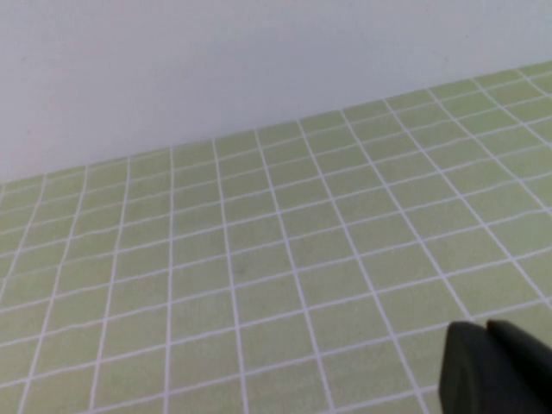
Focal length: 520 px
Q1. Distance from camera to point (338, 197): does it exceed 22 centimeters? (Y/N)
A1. Y

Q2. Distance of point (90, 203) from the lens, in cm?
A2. 51.1

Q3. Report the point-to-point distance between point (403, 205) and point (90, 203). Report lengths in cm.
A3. 29.5

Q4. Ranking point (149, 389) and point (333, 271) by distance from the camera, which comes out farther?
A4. point (333, 271)

